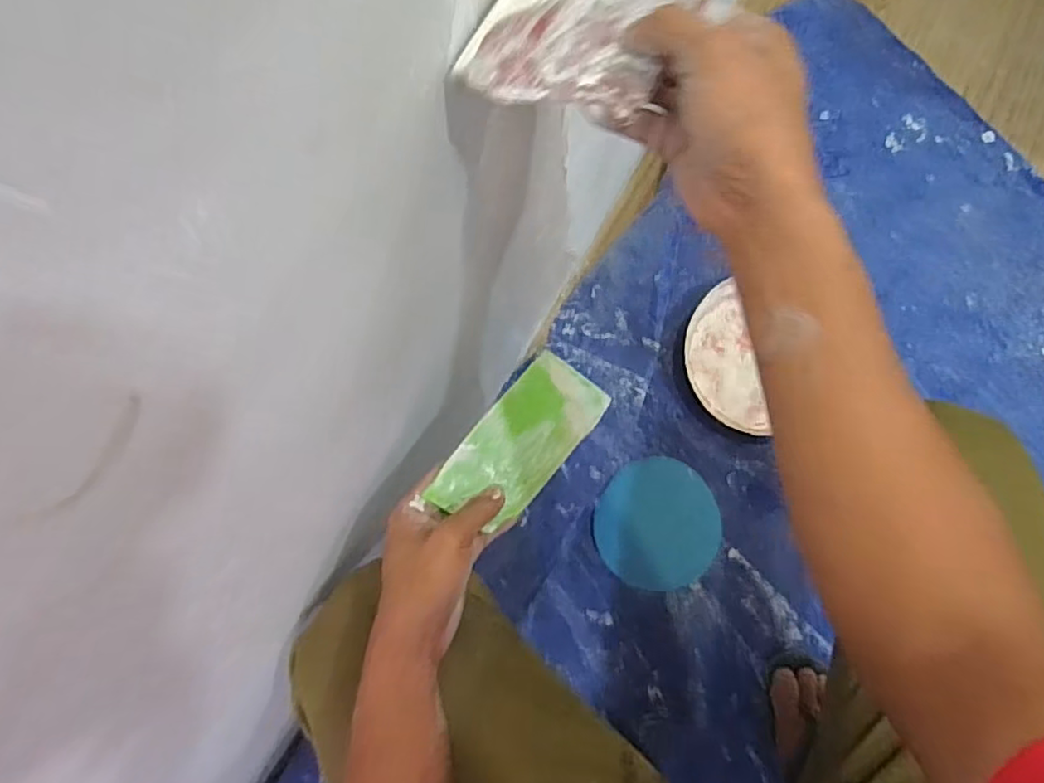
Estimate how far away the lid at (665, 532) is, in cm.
79.1
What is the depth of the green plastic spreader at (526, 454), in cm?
54.1
